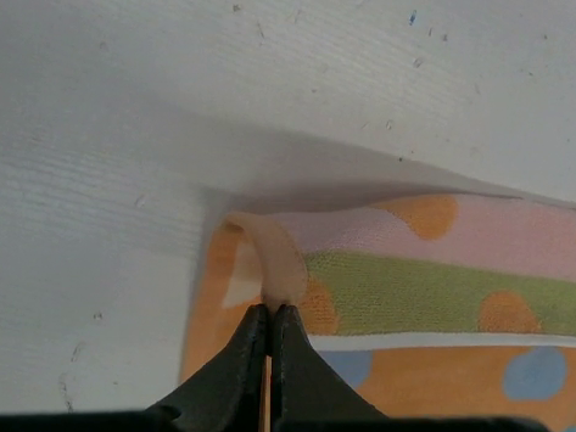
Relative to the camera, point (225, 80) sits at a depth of 20cm.
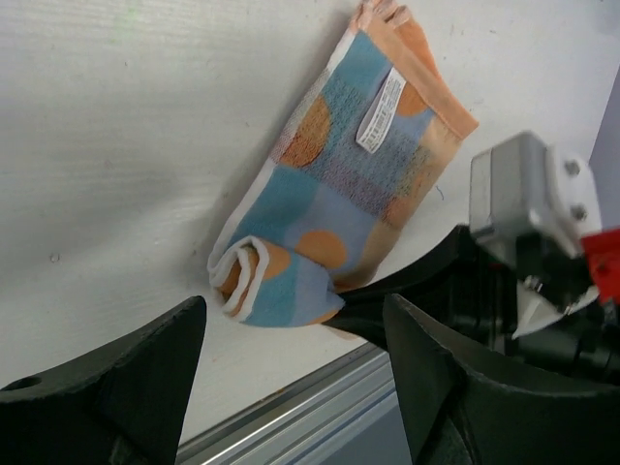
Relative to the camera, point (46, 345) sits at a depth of 17cm.
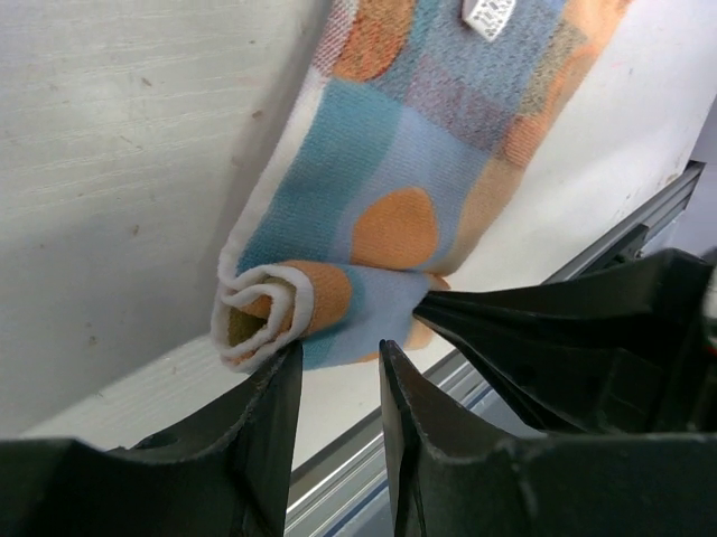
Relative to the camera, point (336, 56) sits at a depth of 13cm.
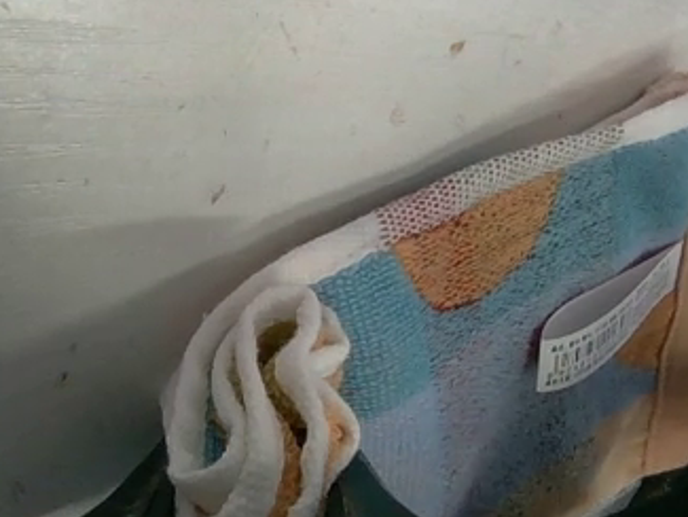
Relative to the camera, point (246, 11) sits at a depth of 11cm.
